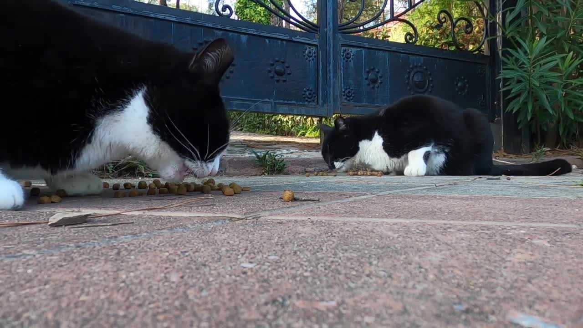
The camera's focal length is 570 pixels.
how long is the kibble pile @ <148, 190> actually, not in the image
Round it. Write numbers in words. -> twenty-nine centimetres
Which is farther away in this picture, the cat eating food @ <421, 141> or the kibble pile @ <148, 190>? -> the cat eating food
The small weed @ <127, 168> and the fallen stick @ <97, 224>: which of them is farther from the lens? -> the small weed
